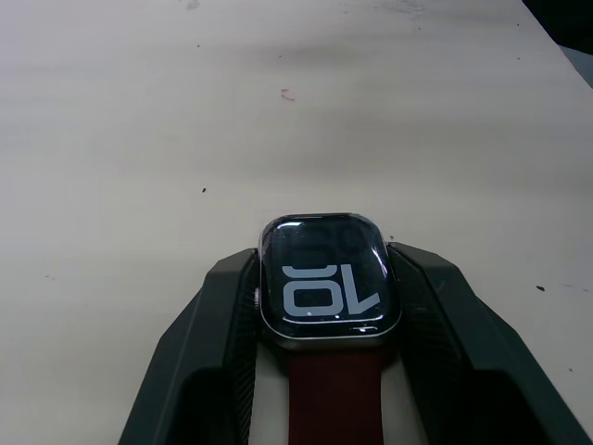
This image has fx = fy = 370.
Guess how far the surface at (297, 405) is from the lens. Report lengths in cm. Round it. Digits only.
8
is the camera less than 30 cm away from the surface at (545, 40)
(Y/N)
Y.
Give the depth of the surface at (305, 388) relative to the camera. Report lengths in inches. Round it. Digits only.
3
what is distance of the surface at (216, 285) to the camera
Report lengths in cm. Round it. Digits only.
8
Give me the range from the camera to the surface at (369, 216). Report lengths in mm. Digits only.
125
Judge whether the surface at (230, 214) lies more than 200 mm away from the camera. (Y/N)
N.
